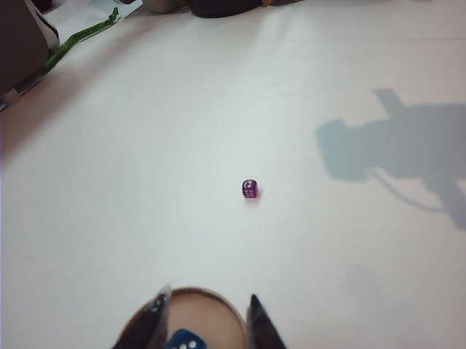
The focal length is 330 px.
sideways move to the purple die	1.6 cm to the right
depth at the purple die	28.2 cm
